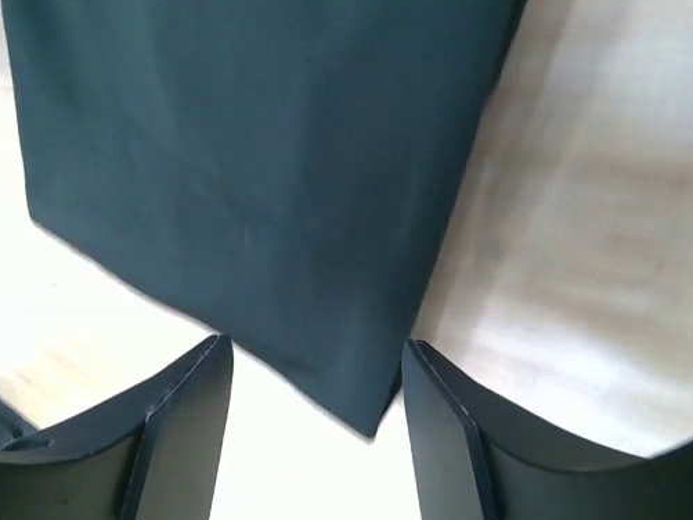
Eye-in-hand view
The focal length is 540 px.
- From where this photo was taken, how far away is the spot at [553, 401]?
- 17.0 cm.
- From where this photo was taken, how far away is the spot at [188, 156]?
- 19.6 cm.
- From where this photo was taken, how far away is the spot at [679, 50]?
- 12.9 cm.
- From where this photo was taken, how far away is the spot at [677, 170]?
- 13.5 cm.
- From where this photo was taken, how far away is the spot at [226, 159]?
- 18.6 cm.
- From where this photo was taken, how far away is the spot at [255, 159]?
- 18.0 cm.
